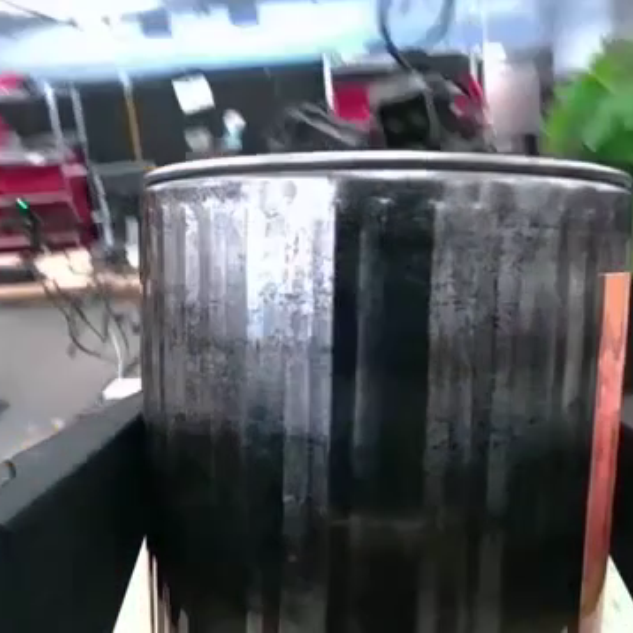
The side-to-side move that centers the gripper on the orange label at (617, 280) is 1.1 inches to the right.
